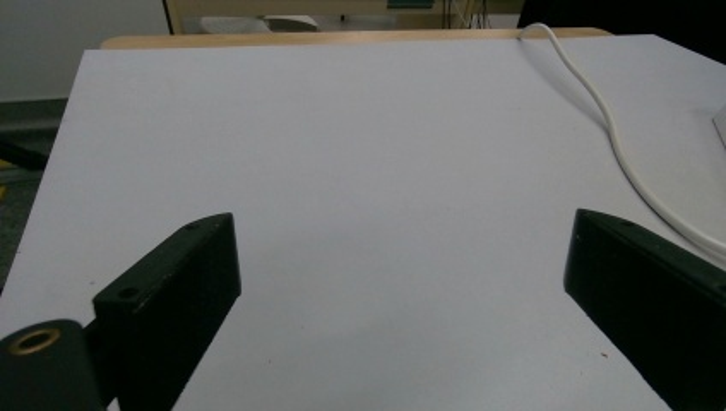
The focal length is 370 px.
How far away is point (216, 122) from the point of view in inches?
11.66

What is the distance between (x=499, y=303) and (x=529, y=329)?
0.02m

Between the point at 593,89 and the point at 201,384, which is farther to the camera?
the point at 593,89

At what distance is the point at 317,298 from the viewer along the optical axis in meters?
0.19

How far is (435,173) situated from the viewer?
0.898 feet

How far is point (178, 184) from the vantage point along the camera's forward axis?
9.40 inches

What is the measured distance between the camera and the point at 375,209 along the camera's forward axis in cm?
24.0

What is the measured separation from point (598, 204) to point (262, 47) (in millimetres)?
366

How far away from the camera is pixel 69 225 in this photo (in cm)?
20.6

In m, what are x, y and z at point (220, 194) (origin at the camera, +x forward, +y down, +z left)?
(0.236, -0.007, 0.091)

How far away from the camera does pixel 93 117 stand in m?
0.28

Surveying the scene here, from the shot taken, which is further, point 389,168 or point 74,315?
point 389,168

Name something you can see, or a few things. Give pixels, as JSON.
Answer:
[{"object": "cord", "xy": [618, 144]}]

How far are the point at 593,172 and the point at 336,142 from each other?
20.7 centimetres

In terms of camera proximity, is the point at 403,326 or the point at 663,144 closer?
the point at 403,326

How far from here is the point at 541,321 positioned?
0.626ft

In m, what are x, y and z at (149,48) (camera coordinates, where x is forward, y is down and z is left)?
(0.385, -0.164, 0.223)

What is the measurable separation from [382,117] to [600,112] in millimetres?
233
